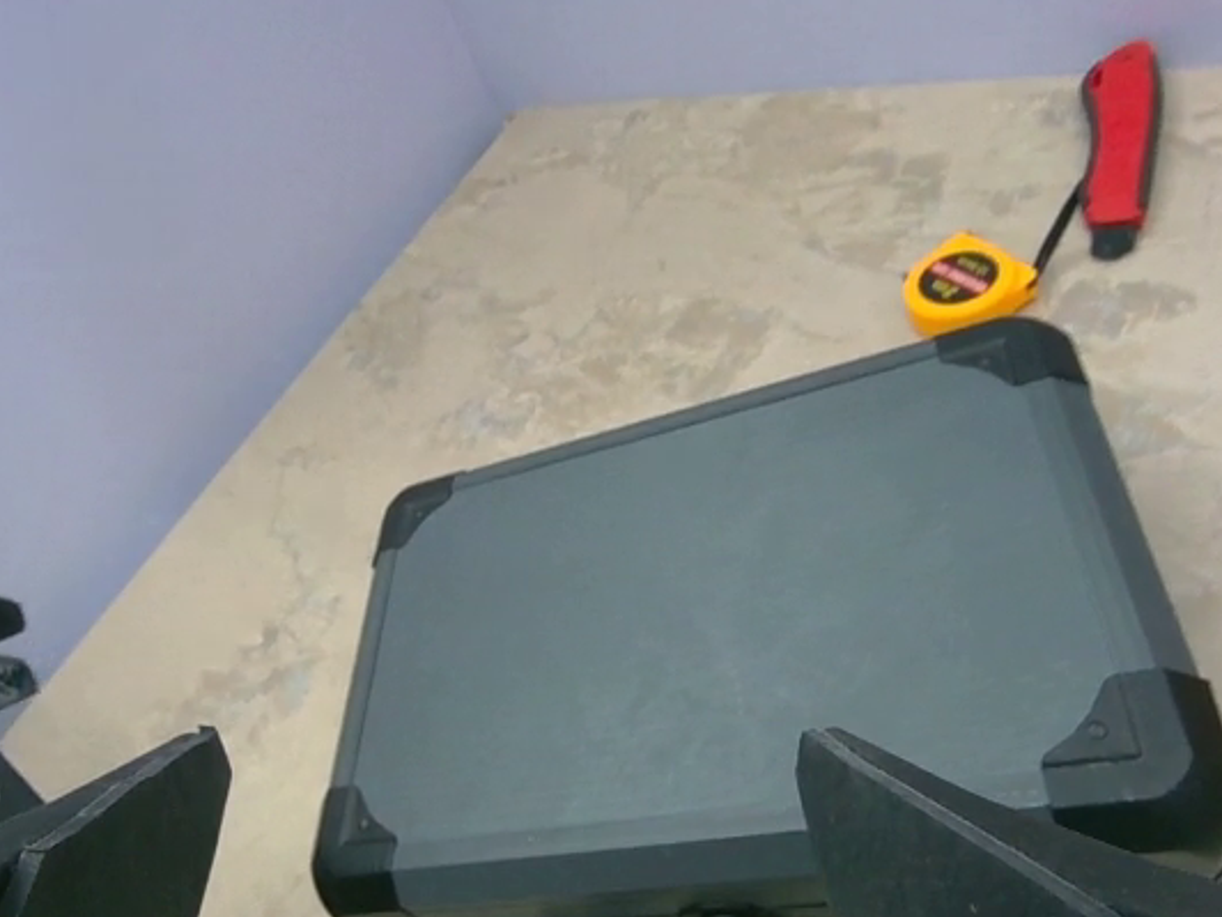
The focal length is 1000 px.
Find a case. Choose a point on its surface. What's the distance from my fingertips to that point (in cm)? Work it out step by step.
Where the fingertips would meet: pixel (511, 741), depth ≈ 14.6 cm
Case: pixel (837, 550), depth ≈ 36.5 cm
Ahead = object depth - fingertip depth = 36.5 - 14.6 = 21.9 cm
Right of the fingertips ≈ 11.6 cm
Down from the fingertips ≈ -1.6 cm
Straight-line distance = sqrt(ahead^2 + right^2 + down^2) = sqrt(21.9^2 + 11.6^2 + (-1.6)^2) = 24.8 cm
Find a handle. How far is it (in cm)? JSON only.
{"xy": [1122, 81], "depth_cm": 55.6}
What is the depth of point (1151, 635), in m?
0.296
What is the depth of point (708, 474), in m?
0.415
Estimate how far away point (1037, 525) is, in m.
0.333
